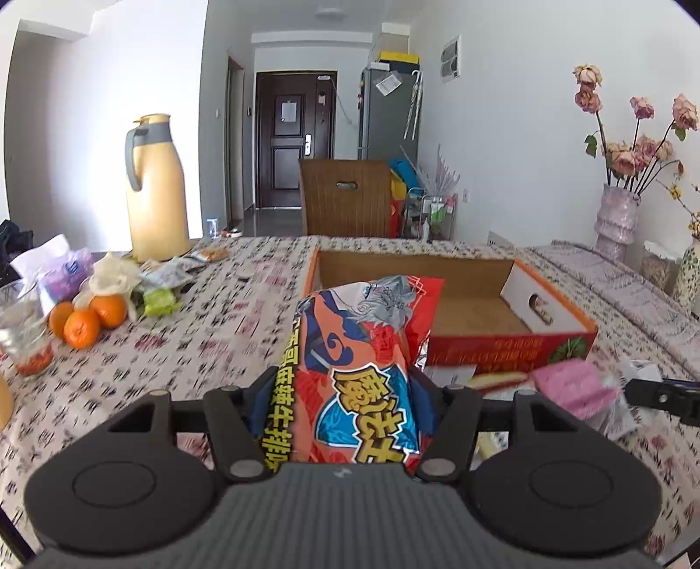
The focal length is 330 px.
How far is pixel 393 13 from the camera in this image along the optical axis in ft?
8.208

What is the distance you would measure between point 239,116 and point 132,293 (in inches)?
152.13

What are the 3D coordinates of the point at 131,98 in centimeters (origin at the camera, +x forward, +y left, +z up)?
(203.6, 186.1, 170.3)

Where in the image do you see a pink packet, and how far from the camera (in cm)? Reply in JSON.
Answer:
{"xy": [577, 385], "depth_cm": 23.4}

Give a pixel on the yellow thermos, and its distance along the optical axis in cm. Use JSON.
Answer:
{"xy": [153, 188], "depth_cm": 54.5}

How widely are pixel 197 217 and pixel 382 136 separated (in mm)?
1858

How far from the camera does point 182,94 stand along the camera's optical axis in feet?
6.930

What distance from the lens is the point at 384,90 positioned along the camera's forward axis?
8.693 ft

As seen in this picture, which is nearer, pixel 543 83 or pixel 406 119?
pixel 543 83

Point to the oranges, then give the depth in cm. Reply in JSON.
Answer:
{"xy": [88, 320], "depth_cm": 31.9}

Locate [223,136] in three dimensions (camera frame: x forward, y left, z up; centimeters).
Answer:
(301.0, 127.7, 165.6)

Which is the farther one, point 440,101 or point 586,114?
point 440,101

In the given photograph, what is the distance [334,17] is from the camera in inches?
114.96

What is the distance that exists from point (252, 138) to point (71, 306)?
4.582 m

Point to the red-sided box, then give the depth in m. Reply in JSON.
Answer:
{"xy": [459, 307], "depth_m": 0.473}

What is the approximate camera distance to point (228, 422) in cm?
7.8

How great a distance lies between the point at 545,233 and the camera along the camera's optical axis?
3.864 ft

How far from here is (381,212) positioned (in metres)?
1.321

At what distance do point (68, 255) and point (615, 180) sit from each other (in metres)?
1.230

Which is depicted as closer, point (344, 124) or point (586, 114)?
point (586, 114)

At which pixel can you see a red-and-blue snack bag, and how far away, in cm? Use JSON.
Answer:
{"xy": [362, 372], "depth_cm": 12.7}

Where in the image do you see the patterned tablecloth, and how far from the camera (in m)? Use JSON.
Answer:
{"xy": [197, 350], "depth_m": 0.349}

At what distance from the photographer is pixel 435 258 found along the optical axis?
0.478 metres
